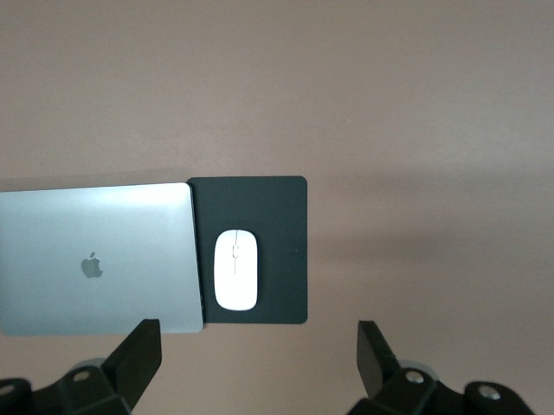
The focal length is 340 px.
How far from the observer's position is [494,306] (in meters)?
0.454

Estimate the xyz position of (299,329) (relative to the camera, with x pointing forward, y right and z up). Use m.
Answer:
(0.471, 0.027, -0.167)

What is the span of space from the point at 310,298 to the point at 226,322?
124 millimetres

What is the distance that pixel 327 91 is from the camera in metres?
0.427

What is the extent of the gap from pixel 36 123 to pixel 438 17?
0.538m

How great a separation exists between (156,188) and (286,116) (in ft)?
0.639

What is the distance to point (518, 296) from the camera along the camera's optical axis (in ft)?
1.480

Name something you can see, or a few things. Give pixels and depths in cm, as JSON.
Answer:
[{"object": "mat", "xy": [281, 251], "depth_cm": 45.7}]

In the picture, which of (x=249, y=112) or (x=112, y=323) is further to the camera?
(x=112, y=323)

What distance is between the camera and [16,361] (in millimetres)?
497

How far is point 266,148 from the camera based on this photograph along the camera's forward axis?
44.0 centimetres

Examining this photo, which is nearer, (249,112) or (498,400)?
(498,400)

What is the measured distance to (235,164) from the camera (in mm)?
444

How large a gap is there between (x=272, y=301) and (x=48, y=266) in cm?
31.8

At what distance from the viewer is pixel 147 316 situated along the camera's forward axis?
0.471m

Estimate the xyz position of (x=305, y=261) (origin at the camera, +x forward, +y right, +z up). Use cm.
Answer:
(45.8, 3.6, -6.9)

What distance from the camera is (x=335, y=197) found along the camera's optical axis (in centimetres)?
44.4

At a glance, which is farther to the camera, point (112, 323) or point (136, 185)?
point (112, 323)
